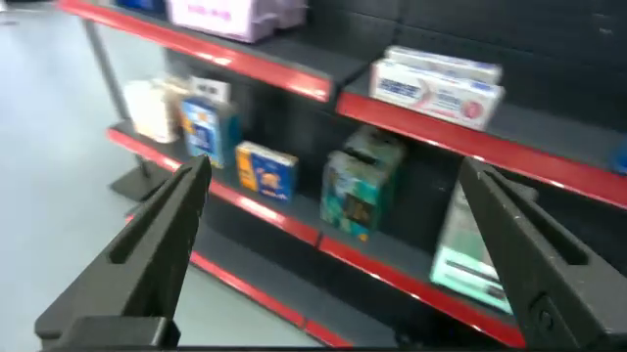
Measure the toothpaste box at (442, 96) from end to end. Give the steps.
Physical size ≈ 19.0 cm
Endpoints: (371, 79), (493, 109)
Size in the image = √((493 - 371)² + (109 - 79)²) = 126 px
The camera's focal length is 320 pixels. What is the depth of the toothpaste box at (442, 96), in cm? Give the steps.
Depth = focal length · physical size / size in the image = 320 · 19.0 / 126 = 48.3 cm
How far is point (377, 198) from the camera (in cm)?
70.9
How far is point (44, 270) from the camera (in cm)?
122.0
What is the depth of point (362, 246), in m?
0.785
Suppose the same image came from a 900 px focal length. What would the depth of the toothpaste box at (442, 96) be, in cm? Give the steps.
Depth = focal length · physical size / size in the image = 900 · 19.0 / 126 = 135.7 cm
